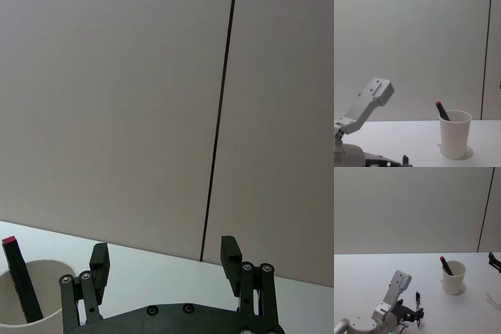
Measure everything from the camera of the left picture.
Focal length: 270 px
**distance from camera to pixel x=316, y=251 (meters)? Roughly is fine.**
~0.51 m

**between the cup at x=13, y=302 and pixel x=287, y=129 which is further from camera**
pixel x=287, y=129

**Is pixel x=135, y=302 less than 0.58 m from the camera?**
yes

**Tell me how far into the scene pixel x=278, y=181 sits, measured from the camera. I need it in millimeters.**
~477 mm

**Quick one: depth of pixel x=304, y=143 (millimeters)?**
~447 mm

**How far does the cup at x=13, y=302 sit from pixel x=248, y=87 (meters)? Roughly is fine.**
~0.44 m

